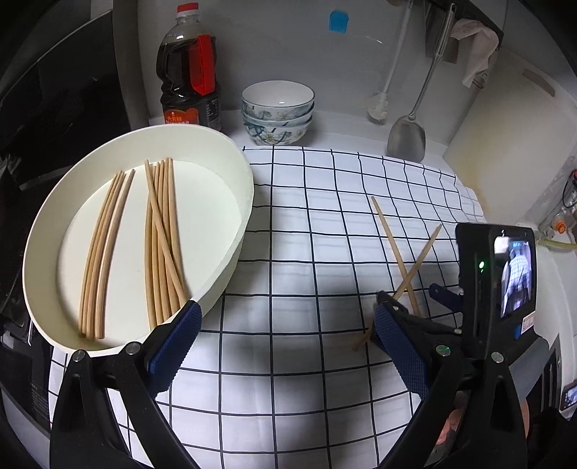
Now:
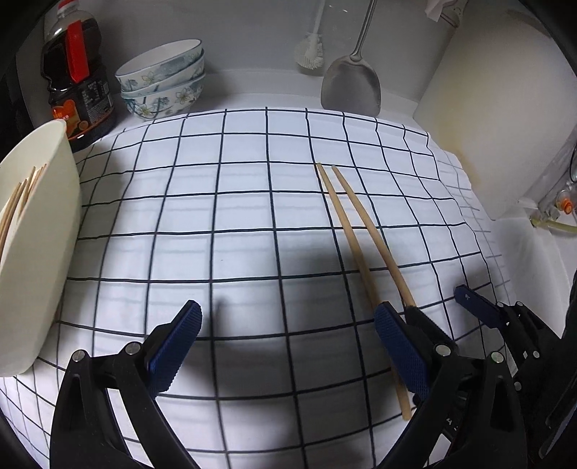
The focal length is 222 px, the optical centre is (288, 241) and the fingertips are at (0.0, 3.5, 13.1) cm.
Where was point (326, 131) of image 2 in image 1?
[395, 174]
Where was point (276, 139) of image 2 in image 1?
[367, 178]
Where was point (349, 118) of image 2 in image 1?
[407, 165]
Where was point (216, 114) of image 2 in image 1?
[324, 152]
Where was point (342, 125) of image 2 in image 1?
[403, 170]
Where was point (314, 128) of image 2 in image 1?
[388, 172]
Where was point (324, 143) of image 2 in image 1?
[394, 183]
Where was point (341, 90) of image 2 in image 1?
[402, 143]
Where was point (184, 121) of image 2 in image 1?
[304, 154]
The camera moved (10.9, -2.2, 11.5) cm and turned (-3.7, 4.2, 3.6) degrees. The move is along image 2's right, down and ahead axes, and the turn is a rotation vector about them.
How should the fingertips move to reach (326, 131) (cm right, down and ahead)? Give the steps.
Same point in image 1: (395, 174)
Lens distortion: too large to triangulate
Depth by eye ≈ 23.3 cm
Right of the camera ≈ 4.5 cm
Down from the camera ≈ -12.9 cm
From the fingertips = (right, down, depth) − fingertips = (4.5, -12.9, 23.3) − (0.0, 3.5, 13.1) = (4.5, -16.4, 10.2) cm
Between the fingers? no
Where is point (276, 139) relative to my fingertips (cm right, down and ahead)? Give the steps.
Same point in image 1: (367, 178)
Lens distortion: too large to triangulate
Depth by eye ≈ 21.7 cm
Right of the camera ≈ -1.3 cm
Down from the camera ≈ -10.8 cm
From the fingertips = (right, down, depth) − fingertips = (-1.3, -10.8, 21.7) − (0.0, 3.5, 13.1) = (-1.3, -14.3, 8.6) cm
Between the fingers? no
